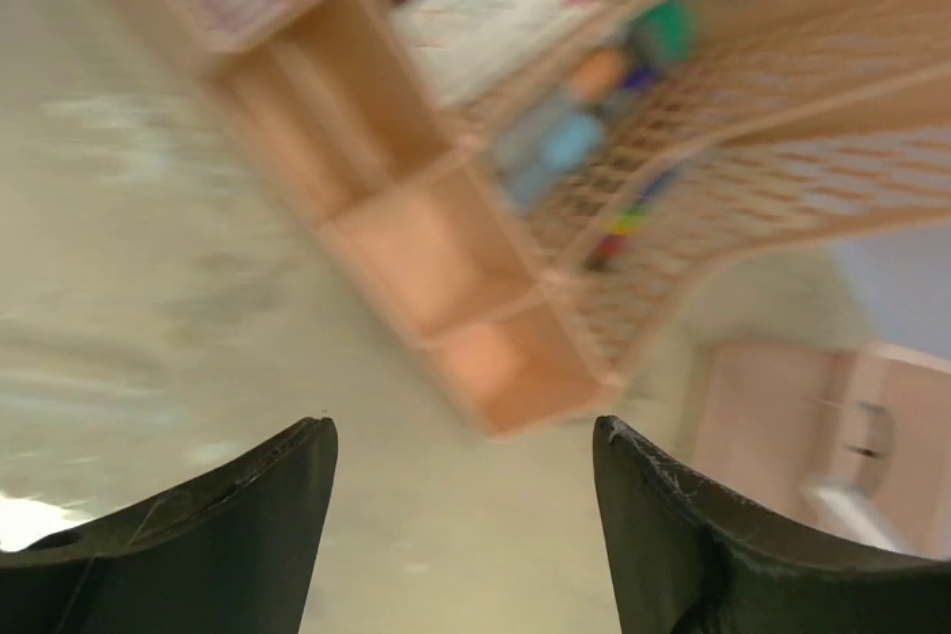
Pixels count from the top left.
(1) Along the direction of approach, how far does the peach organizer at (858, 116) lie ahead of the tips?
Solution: about 27.9 cm
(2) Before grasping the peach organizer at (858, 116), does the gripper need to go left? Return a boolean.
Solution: false
